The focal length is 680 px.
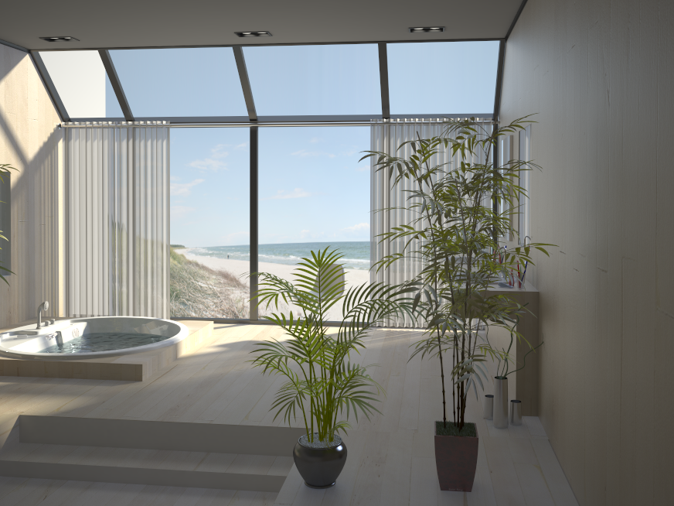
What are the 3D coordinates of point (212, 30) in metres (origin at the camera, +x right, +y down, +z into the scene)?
(-1.06, -1.90, 5.73)

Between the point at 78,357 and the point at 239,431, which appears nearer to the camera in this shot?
the point at 239,431

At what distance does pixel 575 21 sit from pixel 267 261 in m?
14.6

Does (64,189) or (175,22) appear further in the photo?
(64,189)

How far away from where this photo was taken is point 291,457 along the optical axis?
4.12 meters

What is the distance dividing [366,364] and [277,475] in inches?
72.0

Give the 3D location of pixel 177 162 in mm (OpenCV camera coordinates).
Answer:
(-3882, -2212, 16564)

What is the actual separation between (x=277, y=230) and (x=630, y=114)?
50.1 feet

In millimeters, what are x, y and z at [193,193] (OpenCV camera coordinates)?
(-3517, -1474, 16760)

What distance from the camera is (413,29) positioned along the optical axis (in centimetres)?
573

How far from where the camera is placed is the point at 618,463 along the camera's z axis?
248 cm

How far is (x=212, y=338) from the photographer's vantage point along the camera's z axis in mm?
6513

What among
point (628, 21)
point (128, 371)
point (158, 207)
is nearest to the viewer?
point (628, 21)

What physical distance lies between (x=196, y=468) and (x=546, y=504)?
1.92 metres

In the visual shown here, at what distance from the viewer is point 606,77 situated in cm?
257

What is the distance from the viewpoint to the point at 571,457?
3.30 metres

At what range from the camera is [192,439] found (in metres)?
4.21

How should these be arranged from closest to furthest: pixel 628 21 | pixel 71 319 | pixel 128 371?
pixel 628 21
pixel 128 371
pixel 71 319

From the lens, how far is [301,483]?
335 centimetres

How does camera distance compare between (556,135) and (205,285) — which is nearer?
(556,135)

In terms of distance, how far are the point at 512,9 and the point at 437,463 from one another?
341cm

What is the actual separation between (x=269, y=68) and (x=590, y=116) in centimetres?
1491

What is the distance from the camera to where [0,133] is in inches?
244
